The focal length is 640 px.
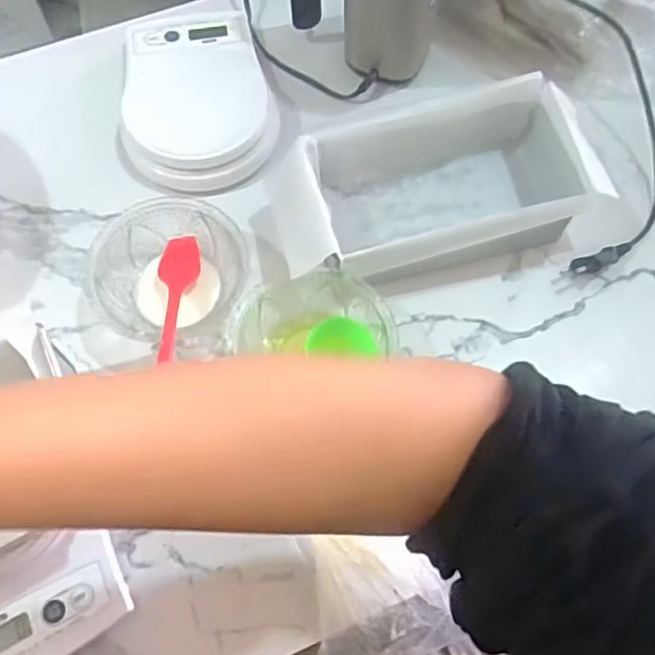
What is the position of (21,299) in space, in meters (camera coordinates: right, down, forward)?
(-0.256, -0.024, 0.536)

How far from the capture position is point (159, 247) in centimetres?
53.0

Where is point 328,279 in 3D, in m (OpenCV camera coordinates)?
(0.001, -0.038, 0.502)

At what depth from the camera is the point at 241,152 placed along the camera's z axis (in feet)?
1.813

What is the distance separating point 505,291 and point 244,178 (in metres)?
0.245

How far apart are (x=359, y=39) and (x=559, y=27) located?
7.25 inches

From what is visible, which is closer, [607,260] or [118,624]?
[118,624]

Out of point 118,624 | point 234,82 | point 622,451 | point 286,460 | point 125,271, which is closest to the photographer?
point 622,451

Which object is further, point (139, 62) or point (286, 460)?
point (139, 62)

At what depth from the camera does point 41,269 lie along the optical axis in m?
0.545

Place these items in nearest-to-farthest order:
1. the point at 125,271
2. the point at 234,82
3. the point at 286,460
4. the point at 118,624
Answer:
the point at 286,460 < the point at 118,624 < the point at 125,271 < the point at 234,82

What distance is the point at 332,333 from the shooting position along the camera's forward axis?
47.7 cm

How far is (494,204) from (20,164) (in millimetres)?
428

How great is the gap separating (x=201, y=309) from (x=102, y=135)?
0.208 m

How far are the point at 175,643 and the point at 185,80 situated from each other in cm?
46.5

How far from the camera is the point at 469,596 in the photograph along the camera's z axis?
204 millimetres

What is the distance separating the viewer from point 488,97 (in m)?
0.506

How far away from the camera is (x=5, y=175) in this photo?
0.580 m

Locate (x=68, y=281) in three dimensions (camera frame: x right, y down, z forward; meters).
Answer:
(-0.219, -0.039, 0.541)

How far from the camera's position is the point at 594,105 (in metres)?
0.612

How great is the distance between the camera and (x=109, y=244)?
0.505m

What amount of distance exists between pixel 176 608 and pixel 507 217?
0.367 meters

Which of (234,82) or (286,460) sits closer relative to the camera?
(286,460)
